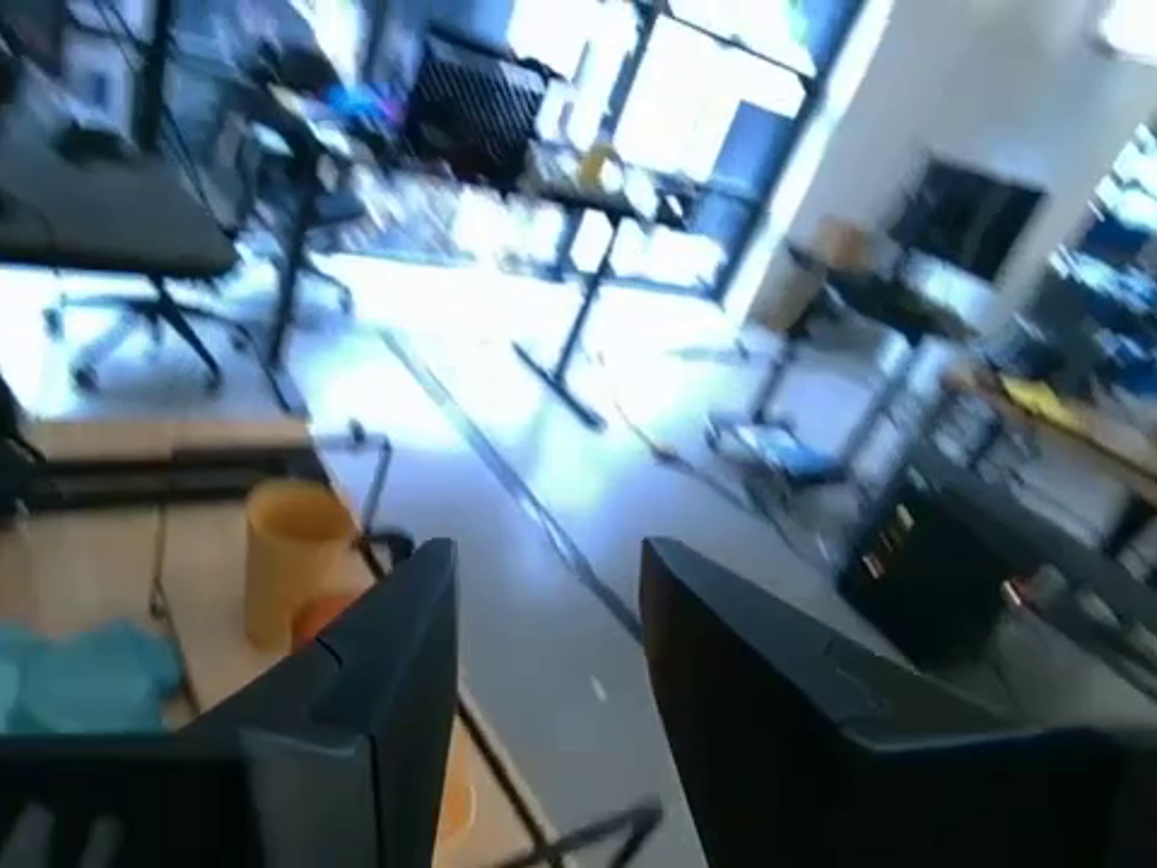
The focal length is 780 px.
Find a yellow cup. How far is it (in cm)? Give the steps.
Pixel: (302, 529)
Edges: (247, 564), (337, 566)
Apparent size = sqrt((337 - 247)**2 + (566 - 564)**2) = 90 px
Real size ~ 7.2 cm
Distance = focal length * real size / apparent size = 780 * 7.2 / 90 = 62.4 cm
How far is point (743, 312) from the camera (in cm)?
466.4
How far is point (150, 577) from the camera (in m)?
0.744
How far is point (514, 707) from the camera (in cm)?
193.6
